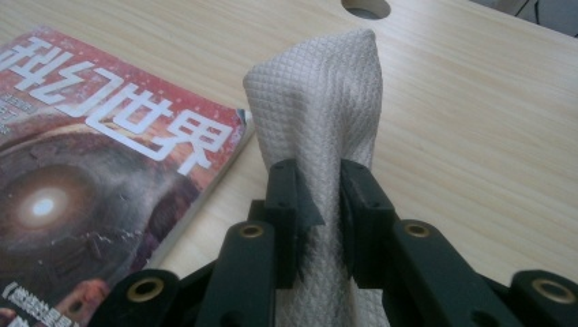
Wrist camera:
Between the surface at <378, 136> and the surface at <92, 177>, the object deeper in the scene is the surface at <378, 136>.
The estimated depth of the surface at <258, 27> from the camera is 10.2 inches.
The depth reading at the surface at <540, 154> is 8.3 inches.
